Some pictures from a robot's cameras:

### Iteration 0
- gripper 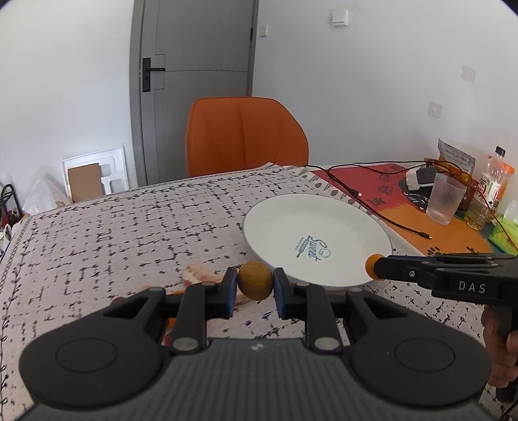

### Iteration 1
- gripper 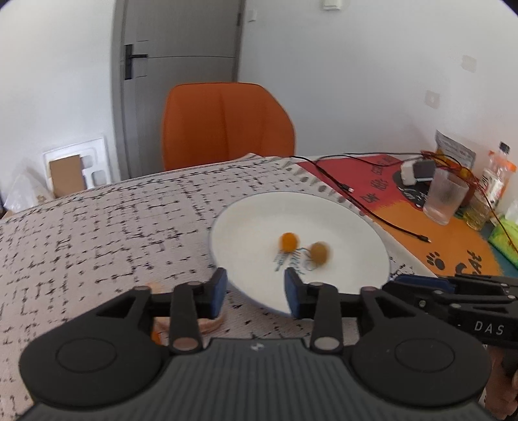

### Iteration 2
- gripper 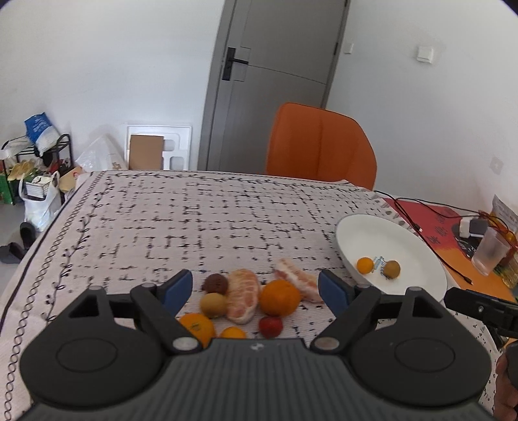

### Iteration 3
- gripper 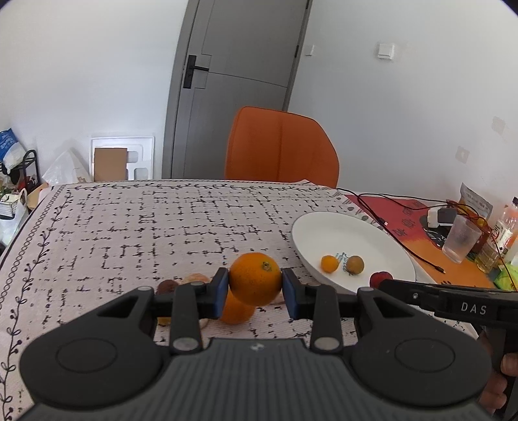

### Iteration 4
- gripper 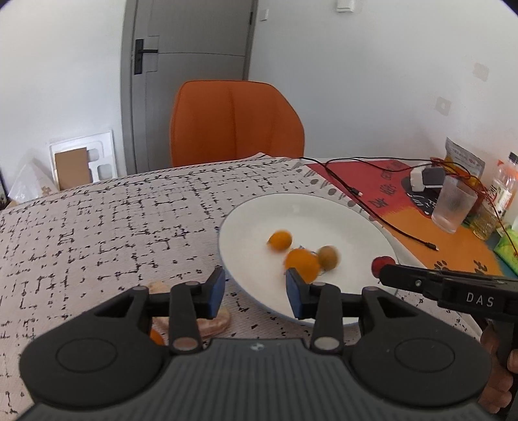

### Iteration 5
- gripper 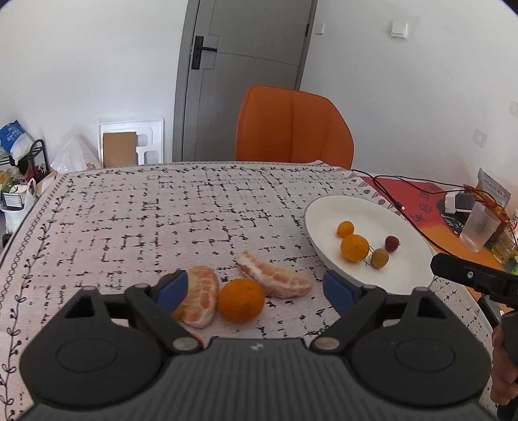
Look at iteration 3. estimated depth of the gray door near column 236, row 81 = 59 inches
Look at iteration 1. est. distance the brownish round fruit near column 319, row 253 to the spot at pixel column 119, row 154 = 62 inches
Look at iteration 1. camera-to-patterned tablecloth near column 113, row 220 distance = 12 inches
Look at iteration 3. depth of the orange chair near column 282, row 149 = 34 inches
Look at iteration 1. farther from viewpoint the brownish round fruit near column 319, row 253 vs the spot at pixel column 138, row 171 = The spot at pixel column 138, row 171
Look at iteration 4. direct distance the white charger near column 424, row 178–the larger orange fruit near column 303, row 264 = 20 inches
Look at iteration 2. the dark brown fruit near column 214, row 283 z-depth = 9 inches
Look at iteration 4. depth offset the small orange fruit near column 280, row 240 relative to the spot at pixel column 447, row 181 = -4 inches
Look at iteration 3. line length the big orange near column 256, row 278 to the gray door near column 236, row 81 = 66 inches
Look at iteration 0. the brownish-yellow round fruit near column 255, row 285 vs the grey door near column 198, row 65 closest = The brownish-yellow round fruit
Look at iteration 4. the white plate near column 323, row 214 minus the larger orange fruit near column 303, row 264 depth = 4 inches
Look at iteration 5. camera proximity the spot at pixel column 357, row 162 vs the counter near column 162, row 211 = The counter near column 162, row 211
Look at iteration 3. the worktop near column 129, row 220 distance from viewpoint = 13 inches
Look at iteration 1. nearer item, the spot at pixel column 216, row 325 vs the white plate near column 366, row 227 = The spot at pixel column 216, row 325
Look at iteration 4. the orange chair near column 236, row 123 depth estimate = 30 inches
